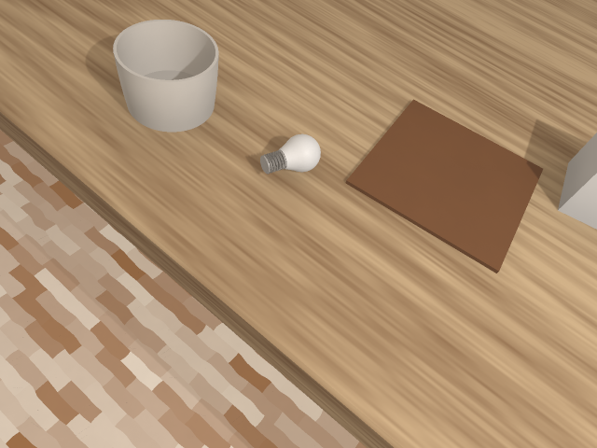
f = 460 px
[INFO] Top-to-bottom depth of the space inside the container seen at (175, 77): 4 centimetres
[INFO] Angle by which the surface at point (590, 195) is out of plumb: 0°
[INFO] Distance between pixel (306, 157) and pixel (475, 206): 11 centimetres
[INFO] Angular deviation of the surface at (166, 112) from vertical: 4°
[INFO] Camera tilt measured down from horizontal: 54°
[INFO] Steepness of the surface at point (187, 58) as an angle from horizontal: 86°
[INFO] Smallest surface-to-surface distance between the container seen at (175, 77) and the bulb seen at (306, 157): 5 centimetres
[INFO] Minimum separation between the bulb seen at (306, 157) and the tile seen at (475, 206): 2 centimetres
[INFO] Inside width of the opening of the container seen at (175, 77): 6 centimetres
